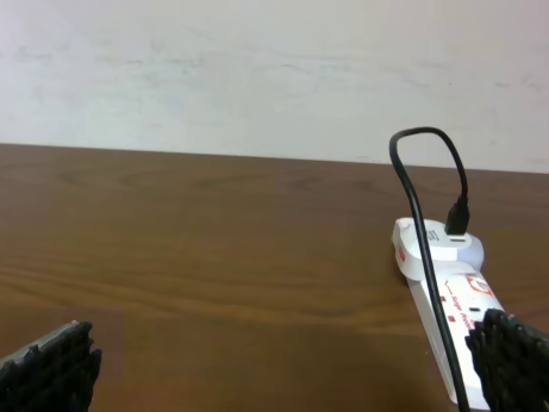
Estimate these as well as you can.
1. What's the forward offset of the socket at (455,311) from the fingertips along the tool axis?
6.8 inches.
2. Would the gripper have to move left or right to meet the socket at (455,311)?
Right.
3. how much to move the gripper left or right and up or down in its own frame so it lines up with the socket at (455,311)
5.6 inches to the right and 4.9 inches down.
